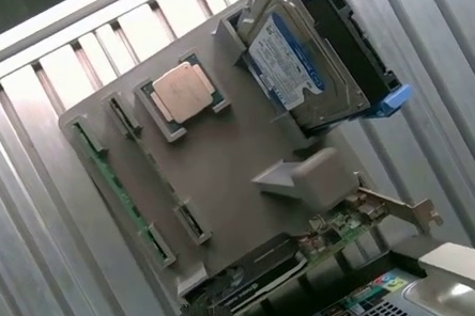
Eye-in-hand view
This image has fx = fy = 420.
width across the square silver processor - 48mm.
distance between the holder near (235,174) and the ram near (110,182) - 110mm.
